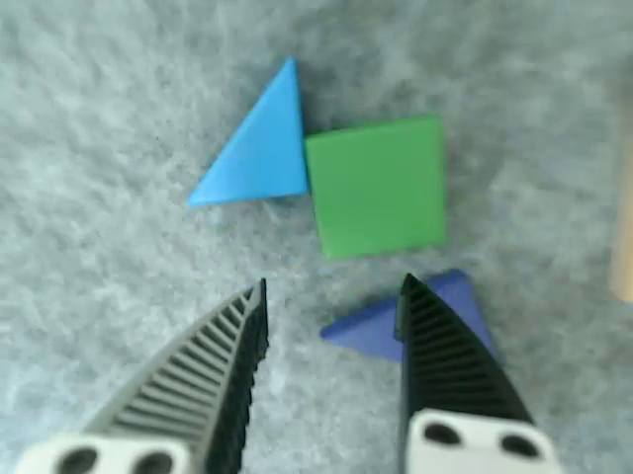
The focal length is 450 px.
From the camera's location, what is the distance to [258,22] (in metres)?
0.106

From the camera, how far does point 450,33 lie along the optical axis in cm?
10.8

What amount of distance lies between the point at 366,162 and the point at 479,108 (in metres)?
0.033

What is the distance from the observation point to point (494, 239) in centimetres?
13.2

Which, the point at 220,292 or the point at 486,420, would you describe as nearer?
the point at 486,420

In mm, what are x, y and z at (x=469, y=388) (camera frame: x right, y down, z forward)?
(29, 28, 85)

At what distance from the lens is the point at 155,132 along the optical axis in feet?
0.382

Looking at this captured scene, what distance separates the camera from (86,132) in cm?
11.6

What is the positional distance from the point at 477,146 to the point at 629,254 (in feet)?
0.194

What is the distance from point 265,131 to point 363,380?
0.296 ft

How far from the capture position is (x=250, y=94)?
0.113 meters

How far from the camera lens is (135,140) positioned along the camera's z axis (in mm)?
117

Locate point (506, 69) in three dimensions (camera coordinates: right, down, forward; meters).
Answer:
(0.048, -0.042, 0.112)

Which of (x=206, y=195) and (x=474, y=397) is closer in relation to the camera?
(x=474, y=397)

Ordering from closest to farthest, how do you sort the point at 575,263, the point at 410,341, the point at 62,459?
the point at 62,459, the point at 410,341, the point at 575,263

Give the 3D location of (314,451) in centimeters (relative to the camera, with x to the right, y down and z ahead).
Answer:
(0.0, 7.8, 16.5)

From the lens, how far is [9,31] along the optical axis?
10.6cm

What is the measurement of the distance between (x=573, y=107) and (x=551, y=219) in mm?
32

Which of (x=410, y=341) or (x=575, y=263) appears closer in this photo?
(x=410, y=341)

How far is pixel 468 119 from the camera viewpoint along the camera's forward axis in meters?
0.117

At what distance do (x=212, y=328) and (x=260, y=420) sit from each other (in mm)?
72

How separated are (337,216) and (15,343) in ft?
0.364

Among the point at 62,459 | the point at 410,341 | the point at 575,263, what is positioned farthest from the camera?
the point at 575,263
